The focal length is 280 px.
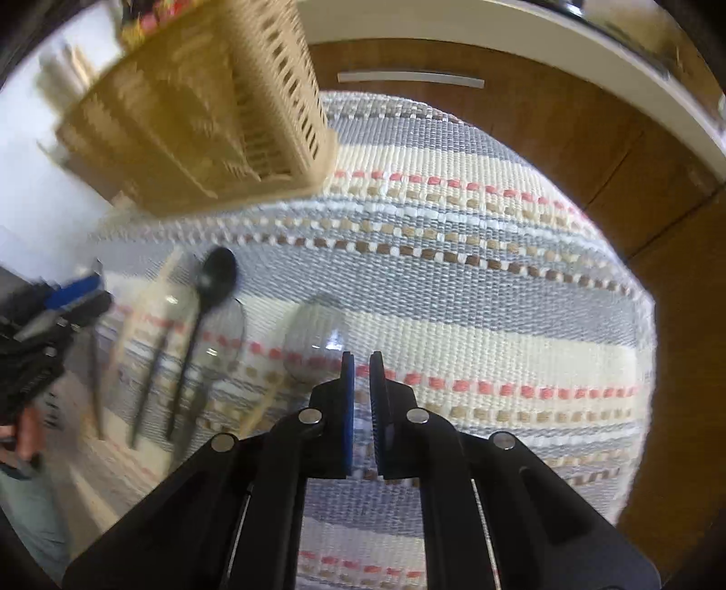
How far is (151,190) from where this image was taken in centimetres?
16.1

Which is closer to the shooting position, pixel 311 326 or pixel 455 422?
pixel 455 422

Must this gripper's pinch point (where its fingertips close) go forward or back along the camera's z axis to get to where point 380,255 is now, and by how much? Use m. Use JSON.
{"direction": "forward", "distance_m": 0.030}

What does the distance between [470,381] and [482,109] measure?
269 millimetres

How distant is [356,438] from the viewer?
0.435 ft

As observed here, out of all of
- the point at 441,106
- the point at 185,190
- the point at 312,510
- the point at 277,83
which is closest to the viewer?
the point at 277,83

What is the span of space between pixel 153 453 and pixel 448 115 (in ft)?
1.171

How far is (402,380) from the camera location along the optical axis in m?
0.138

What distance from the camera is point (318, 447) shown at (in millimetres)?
70

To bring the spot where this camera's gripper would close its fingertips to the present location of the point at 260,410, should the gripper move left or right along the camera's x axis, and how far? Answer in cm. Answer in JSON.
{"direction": "left", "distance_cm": 5.9}

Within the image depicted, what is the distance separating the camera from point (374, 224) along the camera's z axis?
0.541 feet

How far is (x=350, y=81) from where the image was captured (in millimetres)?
219

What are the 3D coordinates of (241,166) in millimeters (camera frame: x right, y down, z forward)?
(-74, -79, 147)

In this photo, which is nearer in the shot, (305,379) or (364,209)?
(305,379)

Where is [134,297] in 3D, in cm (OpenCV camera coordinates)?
(-19.5, 0.1, 18.2)

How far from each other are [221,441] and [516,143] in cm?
37.4

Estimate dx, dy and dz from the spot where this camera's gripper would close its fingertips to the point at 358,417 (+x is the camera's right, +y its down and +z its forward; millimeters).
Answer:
(-3, 27, 7)

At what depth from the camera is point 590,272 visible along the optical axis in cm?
13.7

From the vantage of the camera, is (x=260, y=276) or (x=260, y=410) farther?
(x=260, y=276)

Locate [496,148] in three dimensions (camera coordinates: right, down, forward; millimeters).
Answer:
(102, -111, 172)

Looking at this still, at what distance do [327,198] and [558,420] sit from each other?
19.9 cm

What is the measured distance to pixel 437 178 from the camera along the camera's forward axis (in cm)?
17.0

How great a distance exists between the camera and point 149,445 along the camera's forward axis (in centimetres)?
14.2

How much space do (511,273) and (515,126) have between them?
0.718 ft

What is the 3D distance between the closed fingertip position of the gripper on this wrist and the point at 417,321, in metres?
0.040

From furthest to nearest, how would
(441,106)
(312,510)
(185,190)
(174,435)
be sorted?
(441,106)
(185,190)
(174,435)
(312,510)

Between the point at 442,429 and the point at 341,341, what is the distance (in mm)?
86
